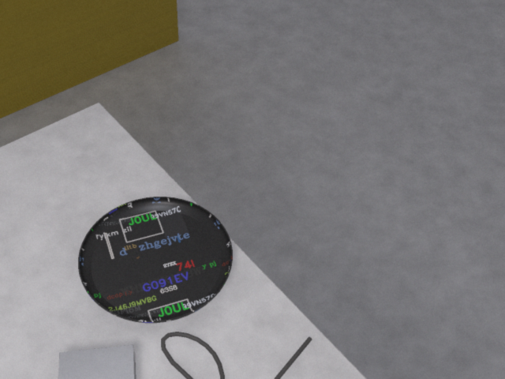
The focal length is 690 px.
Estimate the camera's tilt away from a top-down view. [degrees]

41

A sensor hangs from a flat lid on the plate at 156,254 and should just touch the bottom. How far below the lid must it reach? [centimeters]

1.3

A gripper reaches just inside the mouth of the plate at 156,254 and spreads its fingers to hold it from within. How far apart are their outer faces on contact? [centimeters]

19.2

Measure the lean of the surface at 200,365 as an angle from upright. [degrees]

90

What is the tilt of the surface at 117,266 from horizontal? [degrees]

0

